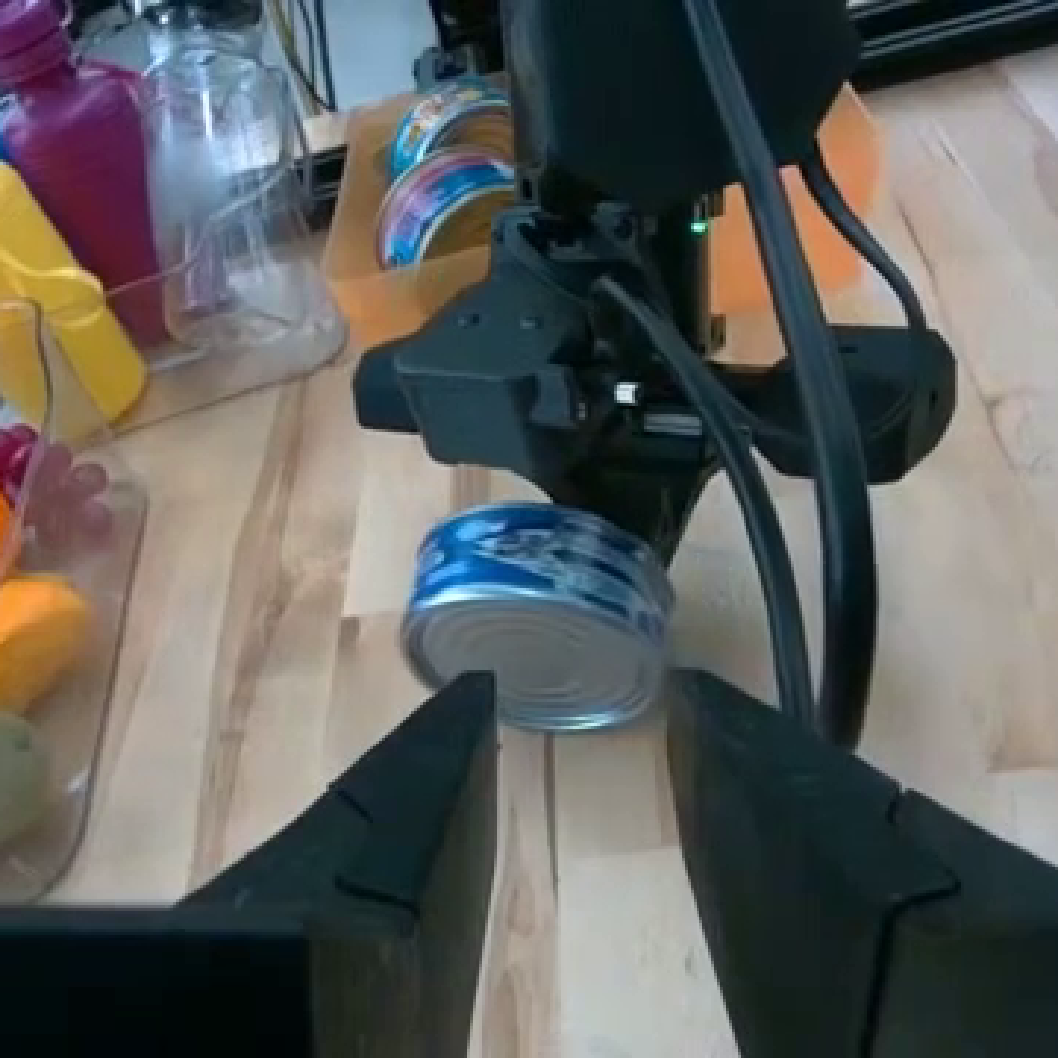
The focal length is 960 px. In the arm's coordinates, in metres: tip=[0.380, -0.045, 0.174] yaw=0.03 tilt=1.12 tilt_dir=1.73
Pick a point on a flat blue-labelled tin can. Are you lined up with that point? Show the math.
Flat blue-labelled tin can: at (539, 612)
Where the gripper would land if lowered vertically: below the picture
Gap right in the picture ≈ -0.031 m
Gap up in the picture ≈ 0.106 m
Picture right, in the arm's axes = (cos(yaw), sin(yaw)) = (cos(0.03), sin(0.03)) = (1.000, 0.030)
Picture up, in the arm's axes = (-sin(yaw), cos(yaw)) = (-0.030, 1.000)
Move = gap right * picture right + gap up * picture up = -0.031 * (1.000, 0.030) + 0.106 * (-0.030, 1.000) = (-0.034, 0.105) m
Goal = tip + move = (0.380, -0.045) + (-0.034, 0.105) = (0.346, 0.060) m
Length of the move = sqrt((-0.034)^2 + 0.105^2) = 0.110 m
Lined up (within 0.02 m)? 0.110 >= 0.02, so no
